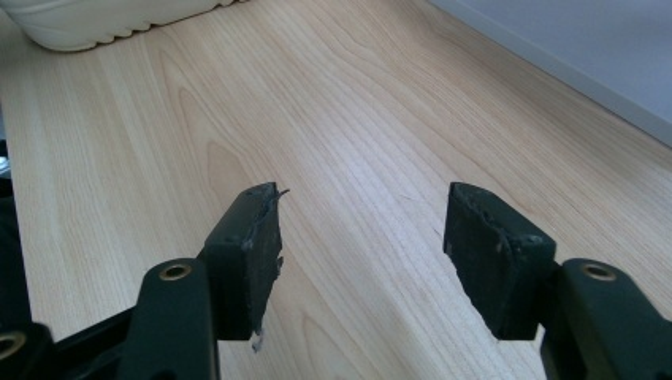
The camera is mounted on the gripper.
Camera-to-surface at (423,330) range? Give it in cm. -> ~16.2 cm
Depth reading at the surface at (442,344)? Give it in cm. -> ~15.9 cm
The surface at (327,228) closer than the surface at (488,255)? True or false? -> false
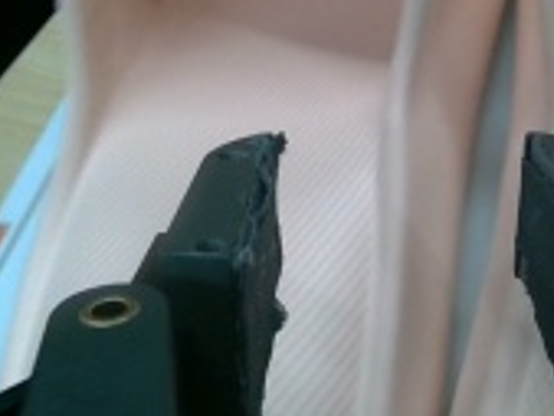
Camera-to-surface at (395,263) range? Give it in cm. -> ~13.9 cm
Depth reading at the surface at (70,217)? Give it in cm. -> ~18.1 cm
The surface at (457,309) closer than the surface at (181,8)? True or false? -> true
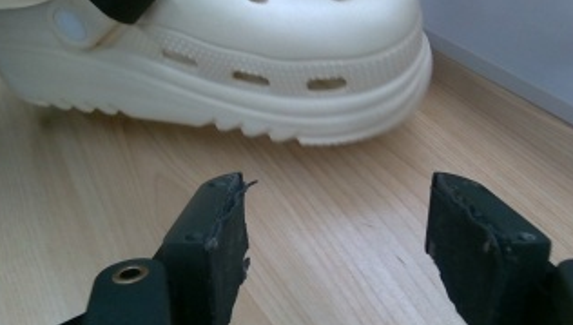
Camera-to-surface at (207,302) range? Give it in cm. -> ~7.3 cm
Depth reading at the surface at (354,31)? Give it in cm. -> ~18.0 cm
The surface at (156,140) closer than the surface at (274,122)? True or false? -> false
